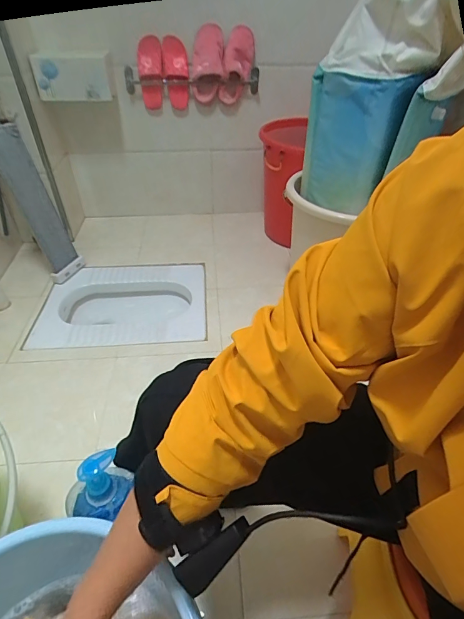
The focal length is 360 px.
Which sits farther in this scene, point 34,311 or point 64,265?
point 64,265

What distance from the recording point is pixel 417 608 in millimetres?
432

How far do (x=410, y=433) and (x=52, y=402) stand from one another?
86.2cm

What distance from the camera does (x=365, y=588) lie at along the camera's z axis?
0.518 meters

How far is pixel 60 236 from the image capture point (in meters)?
1.185

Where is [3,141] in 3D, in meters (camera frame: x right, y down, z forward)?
(-0.606, -0.445, 0.949)

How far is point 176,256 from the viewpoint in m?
1.357

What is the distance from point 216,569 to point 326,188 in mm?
862

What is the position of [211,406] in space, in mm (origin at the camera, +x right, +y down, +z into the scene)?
(-18, 82, 304)

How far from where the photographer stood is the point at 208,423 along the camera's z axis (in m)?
0.303

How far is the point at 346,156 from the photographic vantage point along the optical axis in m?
0.854

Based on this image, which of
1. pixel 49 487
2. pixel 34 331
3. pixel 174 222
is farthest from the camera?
pixel 174 222

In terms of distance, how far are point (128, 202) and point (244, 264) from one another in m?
0.572

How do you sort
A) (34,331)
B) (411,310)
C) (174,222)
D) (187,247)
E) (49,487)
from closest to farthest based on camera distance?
(411,310) → (49,487) → (34,331) → (187,247) → (174,222)

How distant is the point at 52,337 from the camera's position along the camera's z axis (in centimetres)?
106.1

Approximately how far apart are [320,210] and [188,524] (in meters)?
0.771

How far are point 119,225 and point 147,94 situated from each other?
0.508 meters

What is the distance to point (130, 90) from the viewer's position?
1.249 metres

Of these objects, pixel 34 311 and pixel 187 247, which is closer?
pixel 34 311

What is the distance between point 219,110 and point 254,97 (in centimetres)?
15.9

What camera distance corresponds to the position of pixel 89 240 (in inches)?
54.70

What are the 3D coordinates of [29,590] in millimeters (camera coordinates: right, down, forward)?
(-257, 357, 454)
